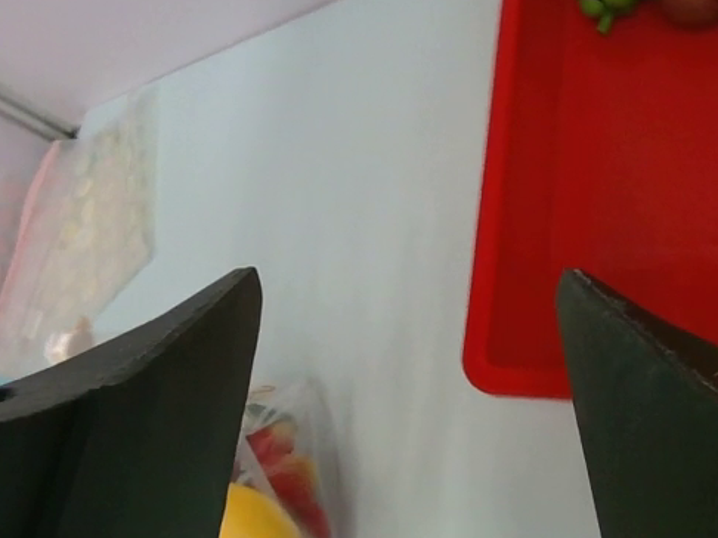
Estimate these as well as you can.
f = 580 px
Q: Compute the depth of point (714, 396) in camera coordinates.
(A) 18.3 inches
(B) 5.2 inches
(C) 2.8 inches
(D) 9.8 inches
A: (C)
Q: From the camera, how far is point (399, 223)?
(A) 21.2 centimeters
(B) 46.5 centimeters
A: (B)
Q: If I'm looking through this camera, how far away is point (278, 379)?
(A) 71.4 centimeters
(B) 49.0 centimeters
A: (B)
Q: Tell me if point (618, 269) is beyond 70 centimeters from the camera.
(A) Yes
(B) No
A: (B)
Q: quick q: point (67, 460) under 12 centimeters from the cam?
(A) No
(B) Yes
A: (B)
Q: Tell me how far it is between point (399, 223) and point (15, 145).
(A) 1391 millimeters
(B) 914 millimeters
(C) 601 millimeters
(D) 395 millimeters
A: (C)
